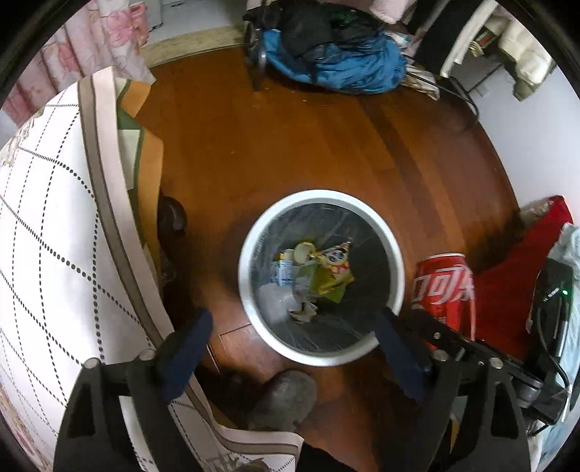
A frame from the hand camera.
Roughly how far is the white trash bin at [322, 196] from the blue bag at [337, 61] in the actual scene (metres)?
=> 0.583 metres
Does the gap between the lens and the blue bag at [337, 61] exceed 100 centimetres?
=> no
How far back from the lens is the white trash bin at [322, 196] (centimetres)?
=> 30.9 centimetres
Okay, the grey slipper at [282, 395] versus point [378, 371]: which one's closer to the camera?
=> the grey slipper at [282, 395]
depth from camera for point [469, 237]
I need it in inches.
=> 29.2 inches
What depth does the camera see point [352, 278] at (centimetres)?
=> 41.2 centimetres
